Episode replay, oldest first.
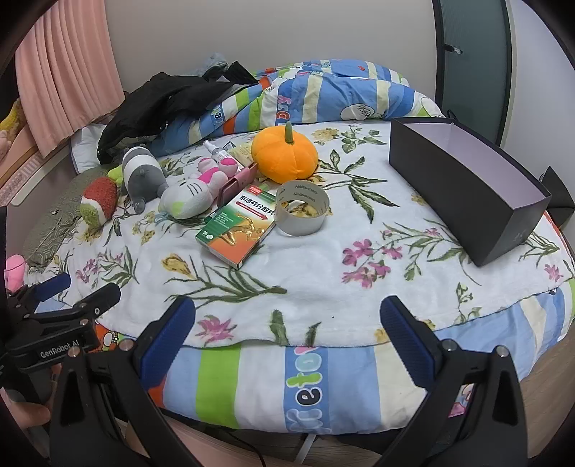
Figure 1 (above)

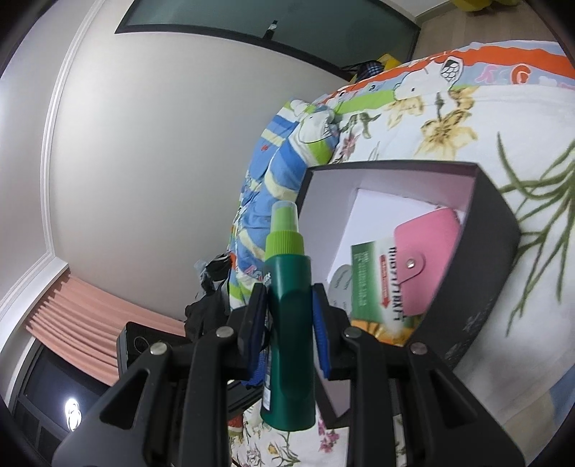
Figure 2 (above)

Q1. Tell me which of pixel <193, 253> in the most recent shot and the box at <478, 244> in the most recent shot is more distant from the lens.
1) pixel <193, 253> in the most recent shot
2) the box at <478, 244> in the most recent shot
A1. 1)

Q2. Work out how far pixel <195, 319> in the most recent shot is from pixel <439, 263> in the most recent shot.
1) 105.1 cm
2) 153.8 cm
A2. 1)

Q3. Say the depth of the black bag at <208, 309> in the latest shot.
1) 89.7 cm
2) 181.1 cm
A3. 1)

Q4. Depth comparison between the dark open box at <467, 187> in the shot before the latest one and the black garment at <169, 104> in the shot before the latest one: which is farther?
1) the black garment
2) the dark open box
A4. 1)

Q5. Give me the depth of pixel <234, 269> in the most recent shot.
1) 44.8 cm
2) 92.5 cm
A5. 2)

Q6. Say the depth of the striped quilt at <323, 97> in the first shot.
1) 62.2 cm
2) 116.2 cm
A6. 1)

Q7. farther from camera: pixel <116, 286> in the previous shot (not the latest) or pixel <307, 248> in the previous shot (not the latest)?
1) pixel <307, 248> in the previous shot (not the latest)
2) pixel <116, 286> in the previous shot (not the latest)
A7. 1)

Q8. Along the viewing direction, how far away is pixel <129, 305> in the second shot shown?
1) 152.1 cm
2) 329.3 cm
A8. 1)

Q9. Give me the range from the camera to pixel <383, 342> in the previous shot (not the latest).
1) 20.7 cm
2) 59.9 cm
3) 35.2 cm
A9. 1)

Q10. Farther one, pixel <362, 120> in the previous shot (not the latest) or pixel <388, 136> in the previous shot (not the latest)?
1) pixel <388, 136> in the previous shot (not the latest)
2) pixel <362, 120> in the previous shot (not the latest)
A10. 2)

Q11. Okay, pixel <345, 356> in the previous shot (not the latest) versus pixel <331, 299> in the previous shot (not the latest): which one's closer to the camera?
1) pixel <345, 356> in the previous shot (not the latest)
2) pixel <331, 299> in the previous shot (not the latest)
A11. 1)

